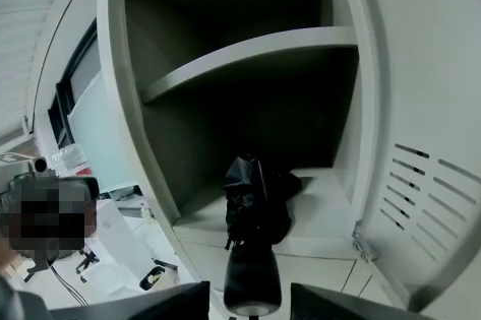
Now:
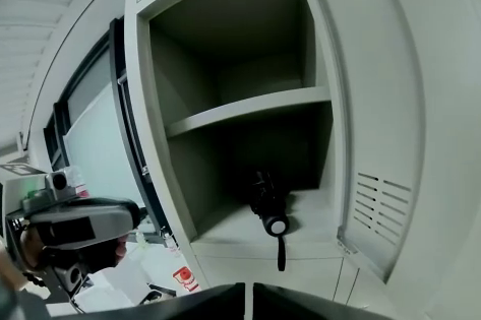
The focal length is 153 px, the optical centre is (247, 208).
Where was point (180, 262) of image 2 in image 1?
hidden
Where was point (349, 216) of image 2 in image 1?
[373, 208]
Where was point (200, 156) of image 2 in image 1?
[192, 125]
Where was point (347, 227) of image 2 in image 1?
[368, 223]
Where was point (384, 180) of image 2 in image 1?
[440, 159]
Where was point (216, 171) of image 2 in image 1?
[212, 142]
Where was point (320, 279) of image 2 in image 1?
[324, 281]
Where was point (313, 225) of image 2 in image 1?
[321, 215]
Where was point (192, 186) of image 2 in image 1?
[179, 159]
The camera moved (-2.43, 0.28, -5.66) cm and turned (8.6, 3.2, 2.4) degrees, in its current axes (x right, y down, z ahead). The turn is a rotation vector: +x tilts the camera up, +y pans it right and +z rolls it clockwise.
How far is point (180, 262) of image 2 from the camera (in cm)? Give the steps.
In image 1: hidden, so can't triangulate
Depth by eye: about 131.0 cm
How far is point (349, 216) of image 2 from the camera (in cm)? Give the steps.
In image 1: (373, 208)
Lens distortion: too large to triangulate
Depth by eye: about 18.1 cm
